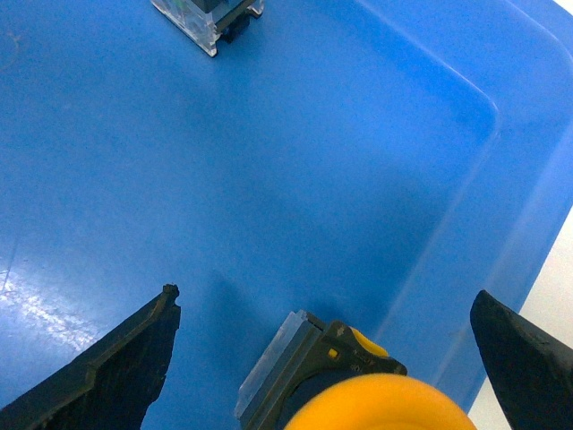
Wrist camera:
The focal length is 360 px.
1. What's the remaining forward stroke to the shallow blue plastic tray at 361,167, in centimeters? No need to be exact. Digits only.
6
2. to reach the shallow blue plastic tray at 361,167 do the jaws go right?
Yes.
